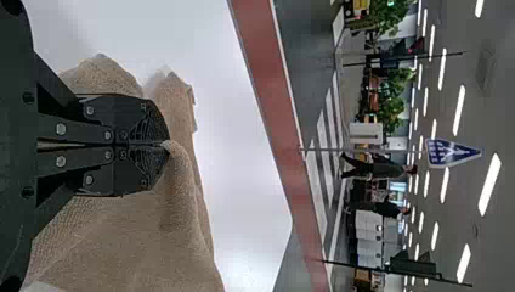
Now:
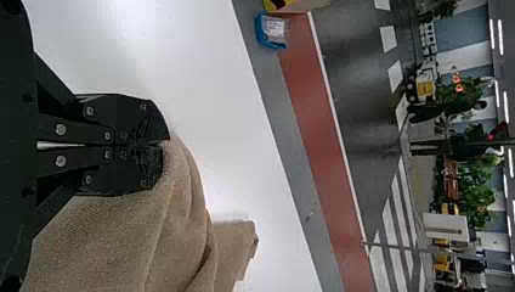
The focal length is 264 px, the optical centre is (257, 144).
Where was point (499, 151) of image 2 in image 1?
[413, 66]
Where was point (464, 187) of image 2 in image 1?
[382, 100]
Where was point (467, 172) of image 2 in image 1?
[386, 86]
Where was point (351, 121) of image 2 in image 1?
[292, 31]
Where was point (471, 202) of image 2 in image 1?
[387, 112]
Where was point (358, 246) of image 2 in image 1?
[297, 153]
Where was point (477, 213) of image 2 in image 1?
[390, 121]
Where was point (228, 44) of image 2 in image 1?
out of view
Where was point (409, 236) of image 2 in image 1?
[337, 143]
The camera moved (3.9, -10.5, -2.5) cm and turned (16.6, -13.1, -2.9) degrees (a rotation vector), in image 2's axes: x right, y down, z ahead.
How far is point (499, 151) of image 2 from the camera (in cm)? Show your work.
Match in image 1: (413, 66)
Lens distortion: small
With the camera's turn undone = (413, 66) rotated by (-16.6, 13.1, 2.9) degrees = (502, 149)
Disparity in x = 502 - 499 = 3 px, too small to triangulate
Depth ≈ 1018.9 cm
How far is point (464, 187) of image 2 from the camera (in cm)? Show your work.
Match in image 1: (382, 100)
Lens distortion: small
With the camera's turn undone = (382, 100) rotated by (-16.6, 13.1, 2.9) degrees = (467, 186)
Disparity in x = 467 - 464 = 3 px, too small to triangulate
Depth ≈ 934.1 cm
